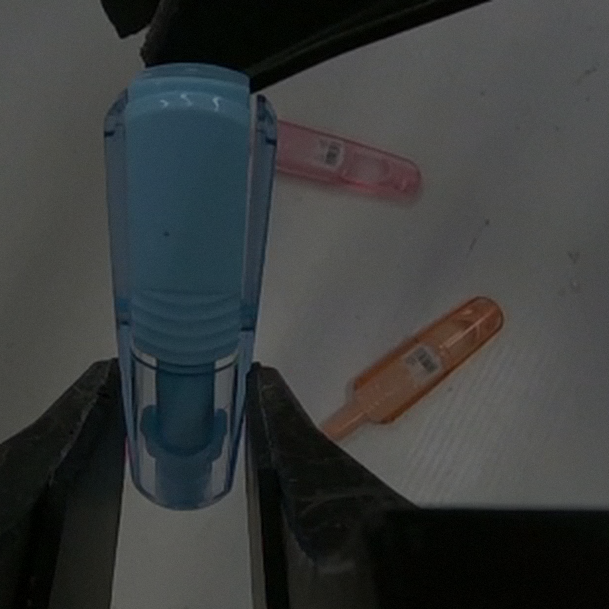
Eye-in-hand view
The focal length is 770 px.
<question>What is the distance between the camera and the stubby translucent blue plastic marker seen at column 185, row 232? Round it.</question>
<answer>13 cm</answer>
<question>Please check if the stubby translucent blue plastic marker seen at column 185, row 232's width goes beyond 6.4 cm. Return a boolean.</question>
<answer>false</answer>
